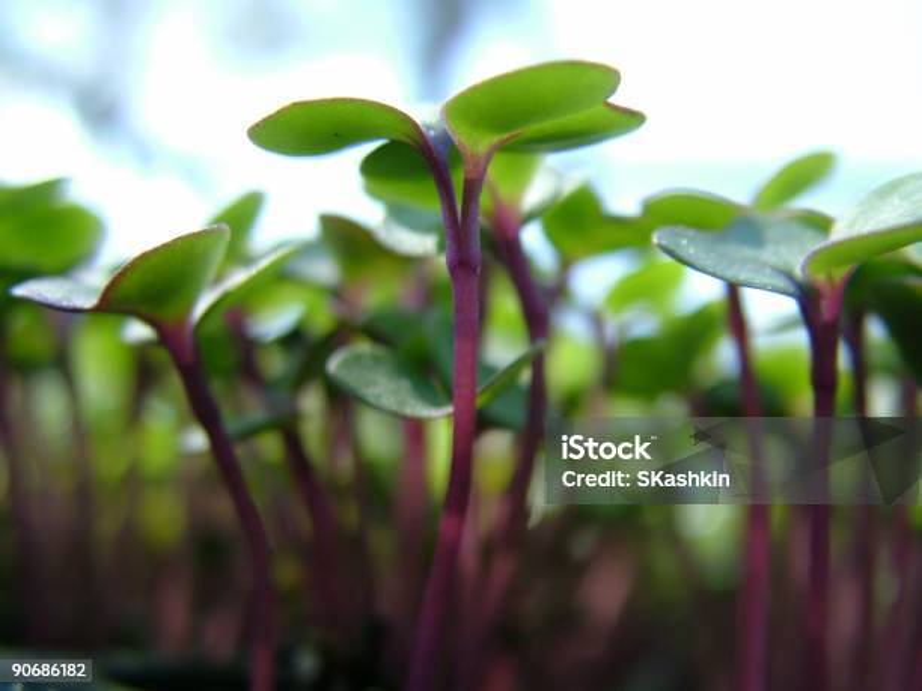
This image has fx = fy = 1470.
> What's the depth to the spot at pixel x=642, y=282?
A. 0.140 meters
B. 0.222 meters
A.
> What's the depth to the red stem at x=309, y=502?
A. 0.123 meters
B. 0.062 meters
A.
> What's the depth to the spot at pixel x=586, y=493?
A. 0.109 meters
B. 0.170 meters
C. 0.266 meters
A.
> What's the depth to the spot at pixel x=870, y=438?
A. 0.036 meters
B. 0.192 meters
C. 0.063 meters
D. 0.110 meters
D.
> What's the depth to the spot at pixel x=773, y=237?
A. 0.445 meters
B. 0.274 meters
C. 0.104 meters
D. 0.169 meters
C.
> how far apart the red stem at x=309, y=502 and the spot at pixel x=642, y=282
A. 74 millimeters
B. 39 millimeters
B.
